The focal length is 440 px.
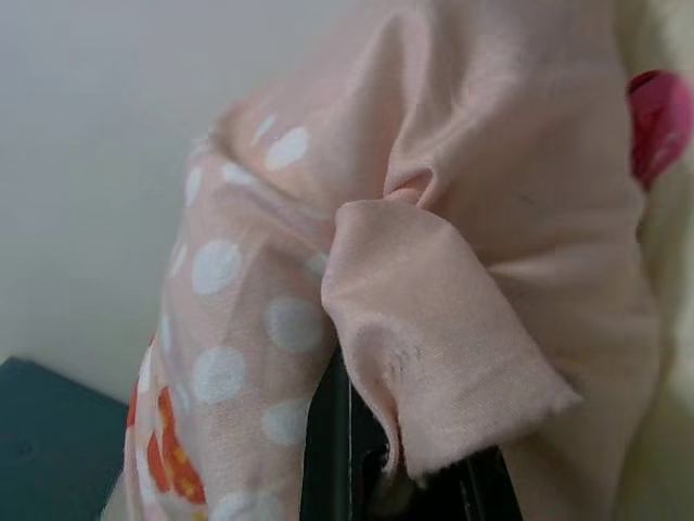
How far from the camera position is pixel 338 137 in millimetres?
109

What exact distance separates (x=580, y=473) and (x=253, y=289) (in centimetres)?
8.3

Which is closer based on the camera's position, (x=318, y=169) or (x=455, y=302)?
(x=455, y=302)

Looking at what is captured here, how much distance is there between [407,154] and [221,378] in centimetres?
6.3

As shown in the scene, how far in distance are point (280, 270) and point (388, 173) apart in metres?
0.034

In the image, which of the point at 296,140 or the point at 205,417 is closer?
the point at 205,417

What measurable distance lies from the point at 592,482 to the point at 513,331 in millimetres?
57

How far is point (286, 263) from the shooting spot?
0.101 m

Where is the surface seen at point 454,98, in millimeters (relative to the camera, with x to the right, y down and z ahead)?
(25, -36, 100)

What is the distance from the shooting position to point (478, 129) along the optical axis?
9.4 centimetres

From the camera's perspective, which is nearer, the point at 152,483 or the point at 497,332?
the point at 497,332

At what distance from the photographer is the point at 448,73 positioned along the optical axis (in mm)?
102

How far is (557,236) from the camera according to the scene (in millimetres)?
107

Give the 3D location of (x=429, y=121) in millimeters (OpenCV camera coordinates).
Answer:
(19, -30, 99)

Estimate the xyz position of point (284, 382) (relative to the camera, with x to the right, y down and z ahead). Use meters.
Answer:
(-0.013, 0.026, 0.091)

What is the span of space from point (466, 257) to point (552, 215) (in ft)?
0.153

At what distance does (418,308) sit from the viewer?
0.226ft

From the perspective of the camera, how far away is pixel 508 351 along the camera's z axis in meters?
0.064

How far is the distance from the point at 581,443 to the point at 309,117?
10.6 centimetres

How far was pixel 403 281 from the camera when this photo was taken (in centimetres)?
7.2

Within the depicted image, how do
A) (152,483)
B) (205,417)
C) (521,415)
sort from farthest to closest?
(152,483) > (205,417) > (521,415)

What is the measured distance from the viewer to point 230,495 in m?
0.086

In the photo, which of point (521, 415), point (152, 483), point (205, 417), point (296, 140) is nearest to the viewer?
point (521, 415)
